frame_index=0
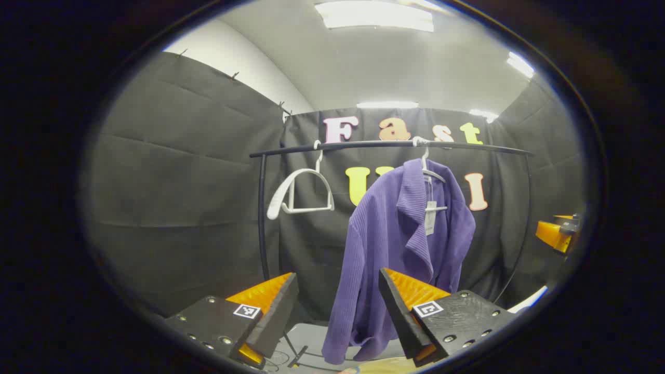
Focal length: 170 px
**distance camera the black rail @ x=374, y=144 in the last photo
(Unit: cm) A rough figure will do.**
39 centimeters

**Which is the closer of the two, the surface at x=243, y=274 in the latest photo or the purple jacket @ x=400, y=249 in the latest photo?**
The purple jacket @ x=400, y=249 in the latest photo

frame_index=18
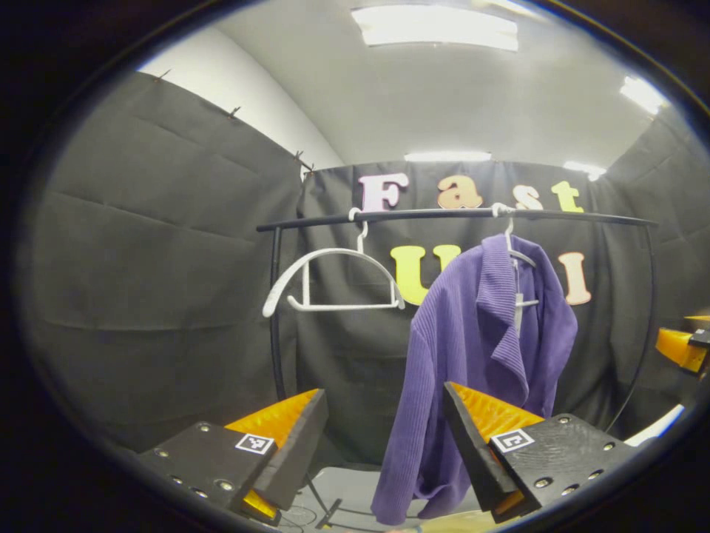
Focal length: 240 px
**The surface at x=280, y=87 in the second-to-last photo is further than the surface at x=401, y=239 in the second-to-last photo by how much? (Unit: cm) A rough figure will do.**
166 centimeters

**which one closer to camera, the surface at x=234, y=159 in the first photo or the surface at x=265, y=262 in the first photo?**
The surface at x=265, y=262 in the first photo

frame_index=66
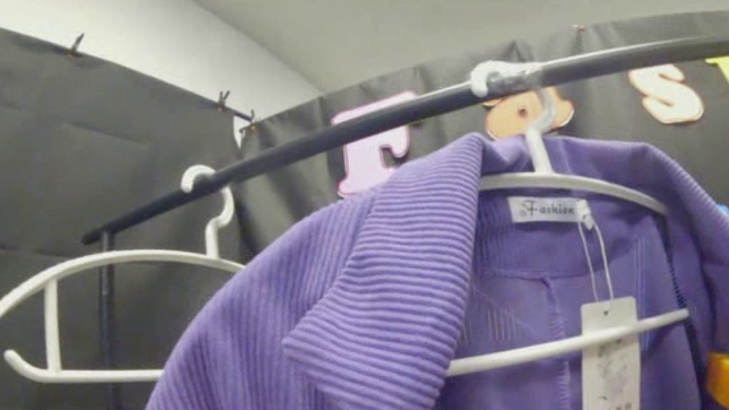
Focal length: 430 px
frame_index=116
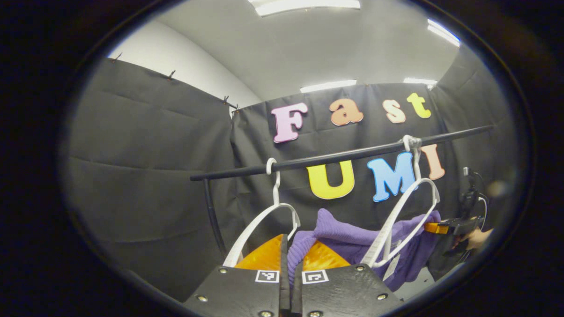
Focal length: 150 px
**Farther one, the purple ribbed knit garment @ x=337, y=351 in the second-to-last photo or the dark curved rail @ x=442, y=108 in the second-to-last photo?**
The dark curved rail

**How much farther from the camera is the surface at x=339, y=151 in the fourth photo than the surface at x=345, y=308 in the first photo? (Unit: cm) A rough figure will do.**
65 centimeters

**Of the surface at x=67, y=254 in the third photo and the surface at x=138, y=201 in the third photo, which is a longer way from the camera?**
The surface at x=138, y=201 in the third photo

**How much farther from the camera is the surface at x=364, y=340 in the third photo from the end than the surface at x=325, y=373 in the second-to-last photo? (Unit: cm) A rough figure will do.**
90 centimeters

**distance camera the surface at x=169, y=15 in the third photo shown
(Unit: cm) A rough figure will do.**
196 centimeters

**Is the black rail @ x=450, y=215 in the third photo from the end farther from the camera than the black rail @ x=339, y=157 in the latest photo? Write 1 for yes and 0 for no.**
1

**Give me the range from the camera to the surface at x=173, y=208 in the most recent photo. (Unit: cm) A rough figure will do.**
58 centimeters

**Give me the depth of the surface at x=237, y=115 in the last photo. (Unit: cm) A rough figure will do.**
123 centimeters

